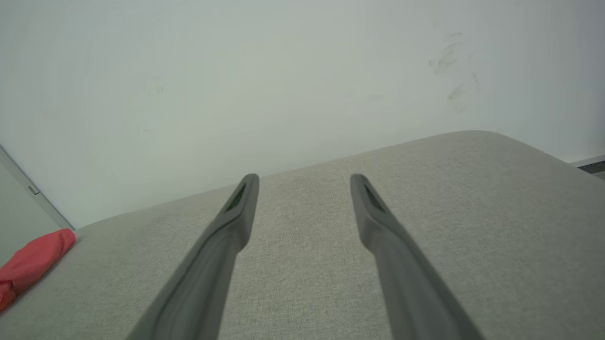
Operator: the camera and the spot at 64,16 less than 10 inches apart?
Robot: No
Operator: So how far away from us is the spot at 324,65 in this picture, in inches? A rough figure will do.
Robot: 23 inches
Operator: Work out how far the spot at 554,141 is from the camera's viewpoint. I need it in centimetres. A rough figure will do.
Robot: 64 centimetres
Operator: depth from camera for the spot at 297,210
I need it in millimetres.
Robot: 359 millimetres
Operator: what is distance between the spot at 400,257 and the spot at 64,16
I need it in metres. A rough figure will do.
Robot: 0.91 metres
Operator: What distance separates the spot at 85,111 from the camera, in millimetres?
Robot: 664 millimetres
